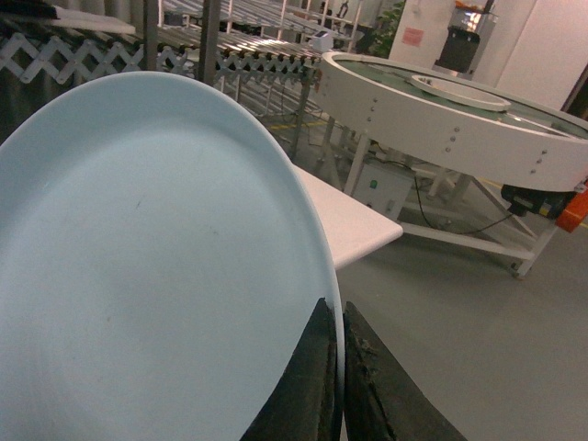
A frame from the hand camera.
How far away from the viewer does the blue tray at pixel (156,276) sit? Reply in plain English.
The scene depth at the blue tray at pixel (156,276) is 133 mm.
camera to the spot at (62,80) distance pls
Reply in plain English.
The distance from the camera to the spot at (62,80) is 1408 mm.
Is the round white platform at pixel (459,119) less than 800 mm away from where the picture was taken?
no
